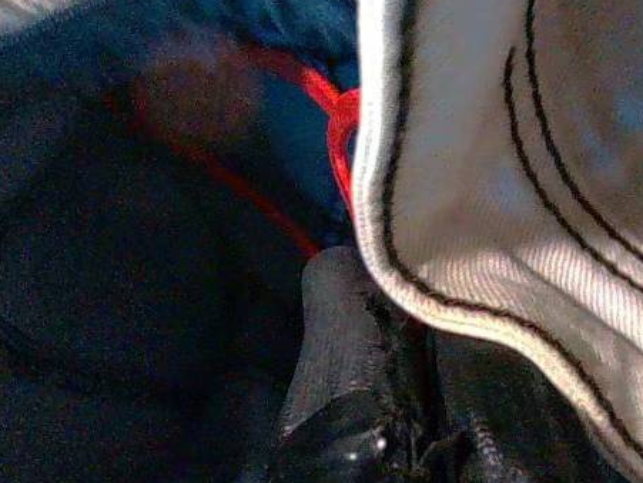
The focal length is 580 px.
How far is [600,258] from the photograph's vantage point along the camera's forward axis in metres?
0.082

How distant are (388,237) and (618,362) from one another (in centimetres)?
3.4

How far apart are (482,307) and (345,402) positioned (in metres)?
0.020

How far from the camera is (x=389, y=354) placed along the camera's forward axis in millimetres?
65

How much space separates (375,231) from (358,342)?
13 millimetres

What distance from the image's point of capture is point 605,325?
74 millimetres

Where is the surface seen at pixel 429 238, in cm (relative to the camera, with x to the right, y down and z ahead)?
(1.3, 0.0, 6.9)

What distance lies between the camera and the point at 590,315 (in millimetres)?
74

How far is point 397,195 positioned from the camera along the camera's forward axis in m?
0.064

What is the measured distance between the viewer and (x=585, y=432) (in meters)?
0.061

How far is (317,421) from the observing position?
0.202 ft

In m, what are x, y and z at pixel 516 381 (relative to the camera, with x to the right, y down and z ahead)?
(0.022, 0.016, 0.063)

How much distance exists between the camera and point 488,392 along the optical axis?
62 mm

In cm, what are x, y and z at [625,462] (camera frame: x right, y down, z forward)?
(3.6, 2.6, 6.6)

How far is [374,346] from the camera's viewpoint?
66mm
